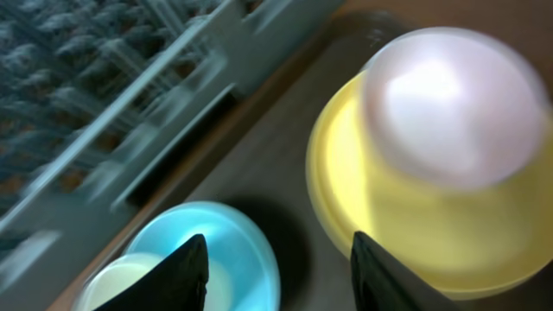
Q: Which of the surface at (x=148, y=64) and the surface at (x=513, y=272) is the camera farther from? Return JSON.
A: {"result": "surface at (x=148, y=64)"}
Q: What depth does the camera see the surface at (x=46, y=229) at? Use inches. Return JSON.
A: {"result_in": 7.9}
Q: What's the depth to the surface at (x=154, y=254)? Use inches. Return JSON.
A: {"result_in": 8.5}
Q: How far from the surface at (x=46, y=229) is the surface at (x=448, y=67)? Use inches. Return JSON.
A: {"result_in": 13.0}
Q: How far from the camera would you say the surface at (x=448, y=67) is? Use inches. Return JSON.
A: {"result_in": 8.7}
